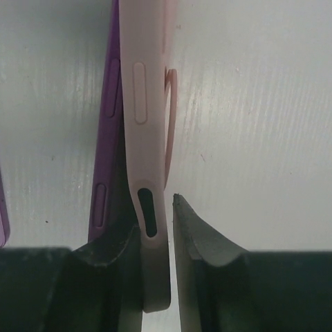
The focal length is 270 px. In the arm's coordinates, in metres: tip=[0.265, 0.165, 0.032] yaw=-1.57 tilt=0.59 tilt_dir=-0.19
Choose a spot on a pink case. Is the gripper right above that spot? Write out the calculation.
Pink case: pixel (142, 118)
Spot straight below the gripper: (160, 201)
Gap right in the picture ≈ -0.011 m
Gap up in the picture ≈ 0.051 m
Picture right, in the arm's axes = (cos(yaw), sin(yaw)) = (cos(-1.57), sin(-1.57)) = (0.001, -1.000)
Picture up, in the arm's axes = (-sin(yaw), cos(yaw)) = (1.000, 0.001)
Move = gap right · picture right + gap up · picture up = -0.011 · (0.001, -1.000) + 0.051 · (1.000, 0.001) = (0.051, 0.011) m
Goal = tip + move = (0.265, 0.165) + (0.051, 0.011) = (0.316, 0.176) m
Distance to move = √(0.051² + 0.011²) = 0.052 m
Lined up (within 0.02 m)? 0.052 ≥ 0.02, so no
